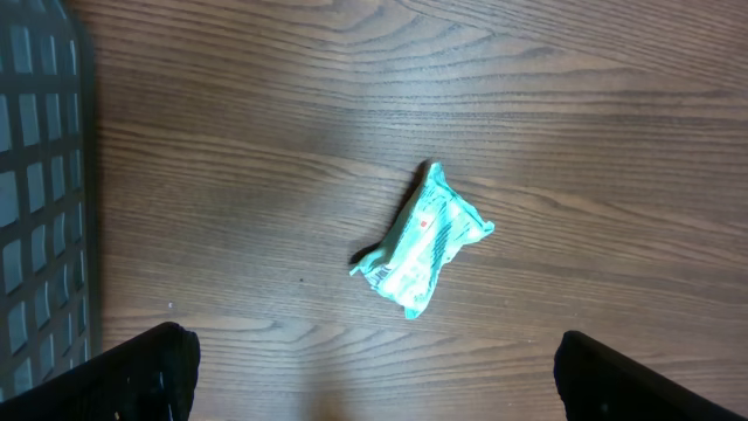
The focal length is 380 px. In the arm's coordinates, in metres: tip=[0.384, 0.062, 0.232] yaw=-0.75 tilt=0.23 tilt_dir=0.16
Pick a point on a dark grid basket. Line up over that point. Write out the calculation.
Dark grid basket: pixel (50, 328)
Where the gripper would land: (334, 175)
Gap right in the picture ≈ -0.182 m
Gap up in the picture ≈ -0.076 m
Picture right, in the arm's axes = (cos(yaw), sin(yaw)) = (cos(-0.75), sin(-0.75)) = (0.732, -0.682)
Picture up, in the arm's axes = (-sin(yaw), cos(yaw)) = (0.682, 0.732)
Move = gap right × picture right + gap up × picture up = -0.182 × (0.732, -0.682) + (-0.076) × (0.682, 0.732) = (-0.185, 0.068) m
New position = tip + move = (0.384, 0.062) + (-0.185, 0.068) = (0.199, 0.130) m
Length of the move = √((-0.185)² + 0.068²) = 0.197 m
Lined up before moving (within 0.02 m)? 0.197 ≥ 0.02, so no
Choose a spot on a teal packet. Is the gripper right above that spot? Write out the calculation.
Teal packet: pixel (440, 223)
Where the gripper would land: (334, 175)
Gap right in the picture ≈ 0.085 m
Gap up in the picture ≈ -0.036 m
Picture right, in the arm's axes = (cos(yaw), sin(yaw)) = (cos(-0.75), sin(-0.75)) = (0.732, -0.682)
Picture up, in the arm's axes = (-sin(yaw), cos(yaw)) = (0.682, 0.732)
Move = gap right × picture right + gap up × picture up = 0.085 × (0.732, -0.682) + (-0.036) × (0.682, 0.732) = (0.038, -0.084) m
New position = tip + move = (0.384, 0.062) + (0.038, -0.084) = (0.422, -0.022) m
Length of the move = √(0.038² + (-0.084)²) = 0.092 m
Lined up (within 0.02 m)? 0.092 ≥ 0.02, so no
